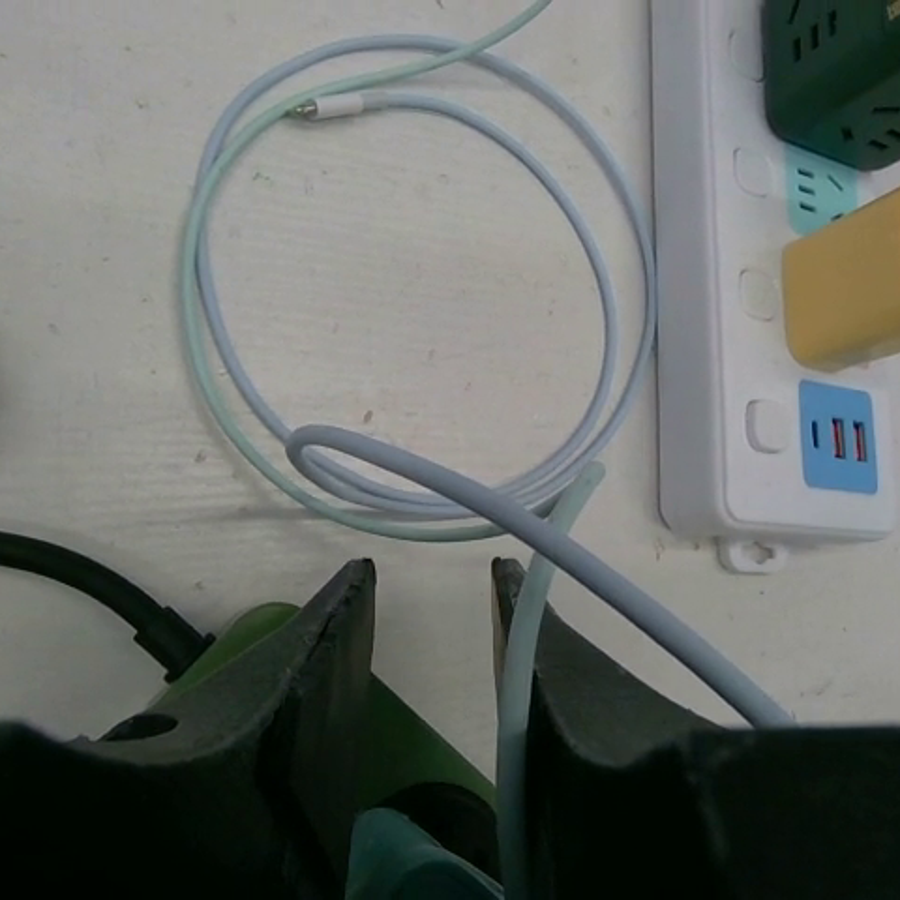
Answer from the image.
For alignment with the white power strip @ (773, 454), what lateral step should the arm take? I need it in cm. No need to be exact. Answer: Right by 10 cm.
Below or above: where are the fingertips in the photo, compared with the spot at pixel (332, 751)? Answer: Above.
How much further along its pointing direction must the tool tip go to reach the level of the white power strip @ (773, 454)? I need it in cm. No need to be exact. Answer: 6 cm.
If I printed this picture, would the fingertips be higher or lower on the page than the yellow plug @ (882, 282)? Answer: Lower.
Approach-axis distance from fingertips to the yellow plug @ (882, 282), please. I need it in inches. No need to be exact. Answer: 3 in.
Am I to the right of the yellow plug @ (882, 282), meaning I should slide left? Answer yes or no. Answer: No.
